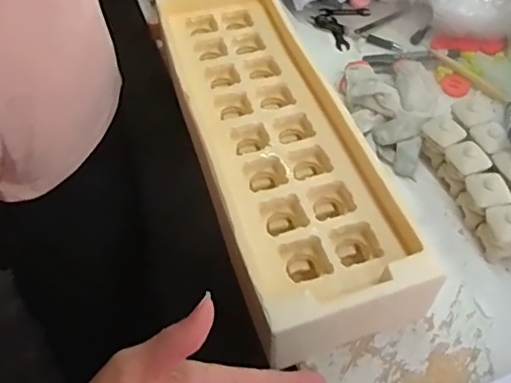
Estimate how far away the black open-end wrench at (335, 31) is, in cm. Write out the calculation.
Edge pixels: (316, 15), (350, 48)
Real size parallel to the image plane ~ 7.1 cm
Apparent size = sqrt((350 - 316)**2 + (48 - 15)**2) = 47 px
Focal length ~ 550 px
Distance from the camera = focal length * real size / apparent size = 550 * 7.1 / 47 = 83.1 cm
